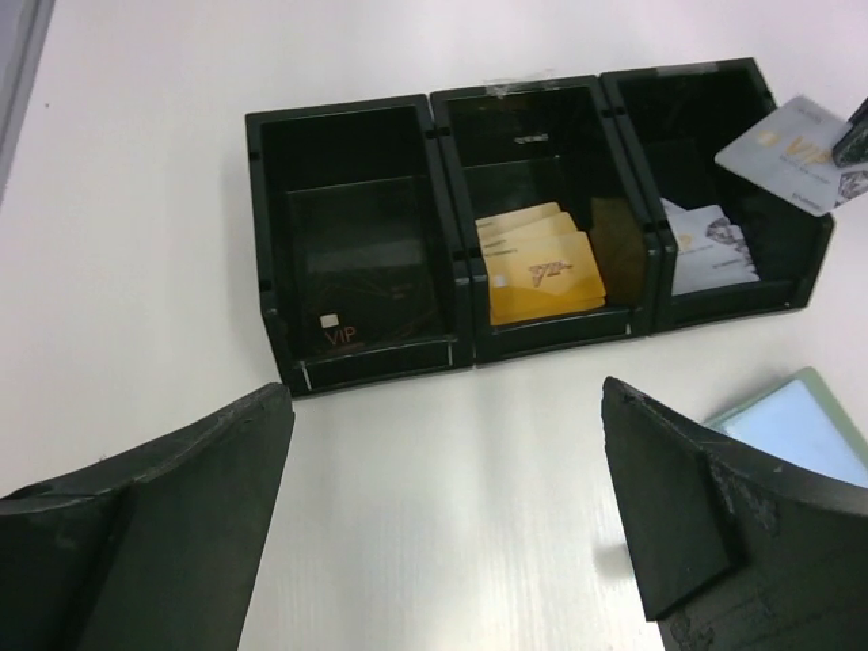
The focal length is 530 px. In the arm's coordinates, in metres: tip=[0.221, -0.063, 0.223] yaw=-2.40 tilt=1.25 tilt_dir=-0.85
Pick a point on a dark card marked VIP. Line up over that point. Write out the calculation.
Dark card marked VIP: pixel (338, 331)
Where the gripper would land: (425, 475)
Error right in the image ≈ -0.061 m
Error up in the image ≈ 0.094 m
Image right, in the arm's axes = (cos(yaw), sin(yaw)) = (cos(-2.40), sin(-2.40)) = (-0.737, -0.675)
Image up, in the arm's axes = (-sin(yaw), cos(yaw)) = (0.675, -0.737)
Move = error right * image right + error up * image up = -0.061 * (-0.737, -0.675) + 0.094 * (0.675, -0.737) = (0.108, -0.028) m
Target = tip + move = (0.221, -0.063) + (0.108, -0.028) = (0.329, -0.091) m
Length of the move = sqrt(0.108^2 + (-0.028)^2) = 0.112 m
Lined up before the move (within 0.02 m)? 0.112 >= 0.02, so no
